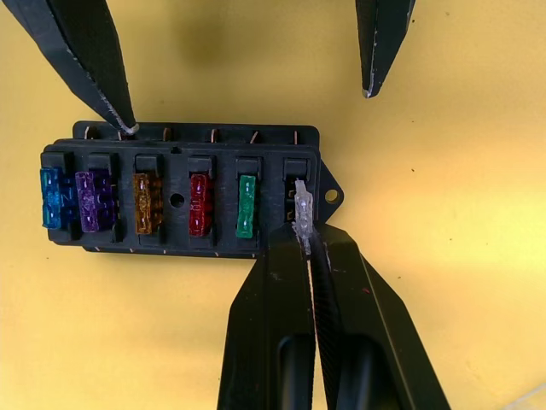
In this image, the depth of pixel <242, 84> is roughly 128 mm.
The actual distance between the green fuse at <246, 207> and pixel <458, 11> is close to 105 mm.
Along the camera's viewing axis, pixel <458, 11> is 119 mm out.
Straight-line distance, pixel <493, 206> to pixel <130, 189>: 142 mm.
distance from pixel <242, 84> to pixel <526, 391> is roughly 181 mm
